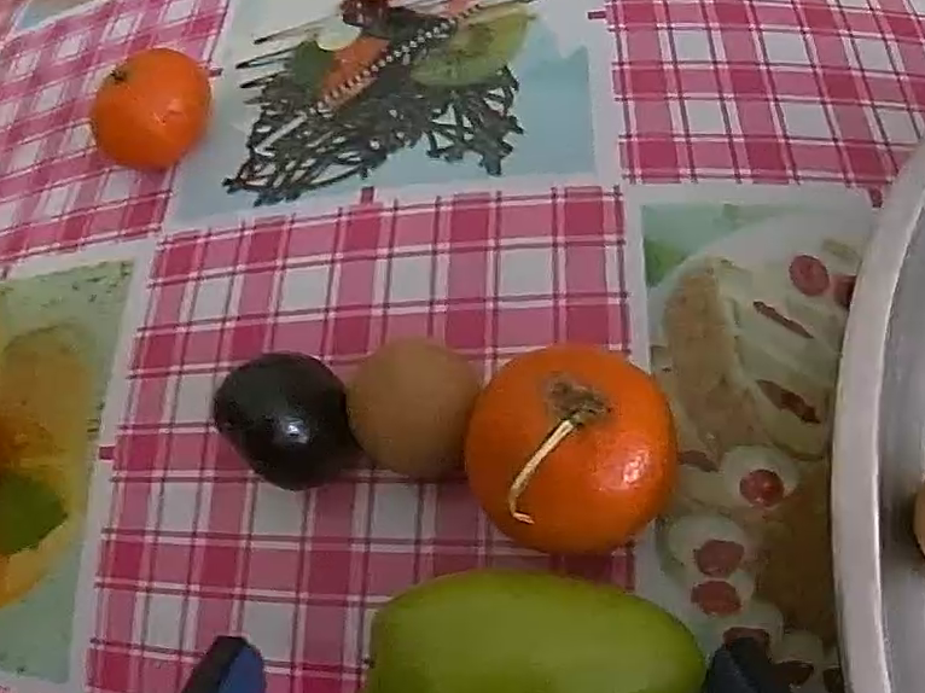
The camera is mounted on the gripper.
Prompt: Judging by the image, how wide do you think the dark stemmed fruit at (x=278, y=407) is? A rough figure will do.
Response: Something like 3cm.

Prompt: Which one is more distant from the lens: the orange at (x=566, y=446) or the dark stemmed fruit at (x=278, y=407)?
Response: The dark stemmed fruit is more distant.

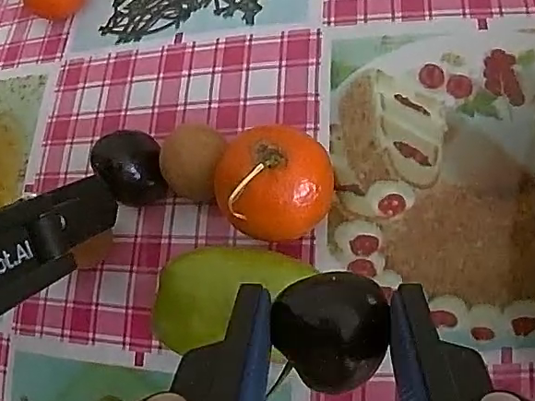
Prompt: Judging by the image, how wide do you think the tangerine at (x=272, y=177) is? A rough figure will do.
Response: Something like 4cm.

